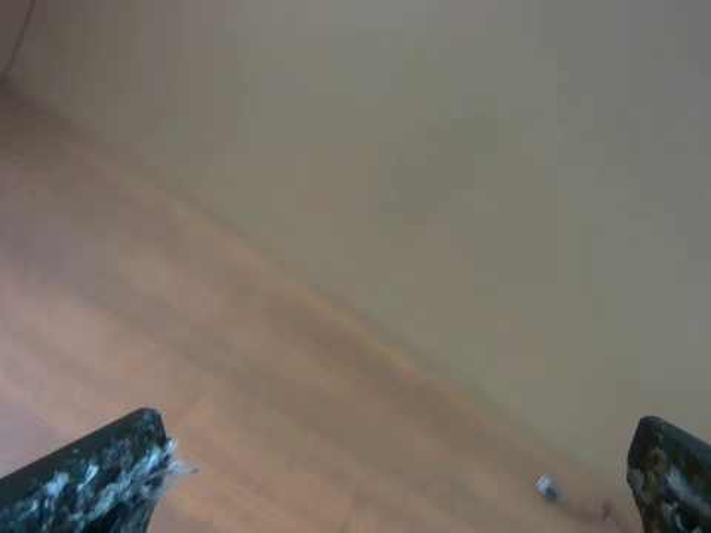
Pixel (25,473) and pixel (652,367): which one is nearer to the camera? Pixel (25,473).
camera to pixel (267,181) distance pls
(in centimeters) 66.3cm.
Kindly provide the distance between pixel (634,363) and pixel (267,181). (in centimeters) 57.5cm.
